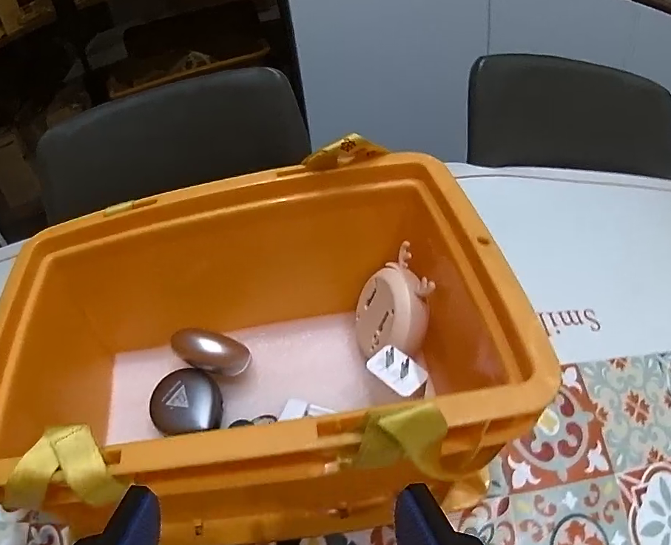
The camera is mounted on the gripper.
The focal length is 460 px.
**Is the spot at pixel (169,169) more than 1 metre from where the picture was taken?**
no

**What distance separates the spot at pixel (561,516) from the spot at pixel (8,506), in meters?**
0.341 metres

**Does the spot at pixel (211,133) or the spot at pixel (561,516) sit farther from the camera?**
the spot at pixel (211,133)

